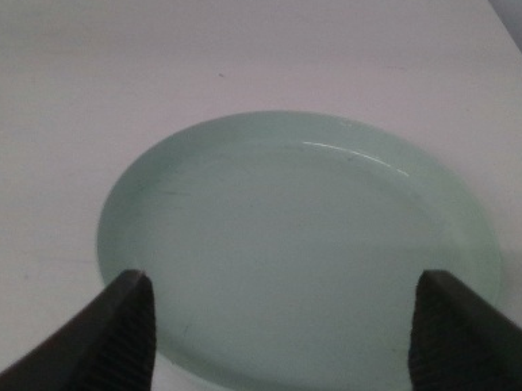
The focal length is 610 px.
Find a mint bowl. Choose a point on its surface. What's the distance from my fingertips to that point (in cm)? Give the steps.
Where the fingertips would meet: pixel (289, 309), depth ≈ 11.9 cm
Mint bowl: pixel (296, 229), depth ≈ 31.4 cm
Forward = object depth − fingertip depth = 31.4 − 11.9 = 19.5 cm
Right of the fingertips ≈ 1.4 cm
Down from the fingertips ≈ 1.1 cm
Total distance = √(forward² + right² + down²) = √(19.5² + 1.4² + 1.1²) = 19.6 cm
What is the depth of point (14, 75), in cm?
41.8
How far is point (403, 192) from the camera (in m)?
0.341
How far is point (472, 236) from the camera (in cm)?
30.6
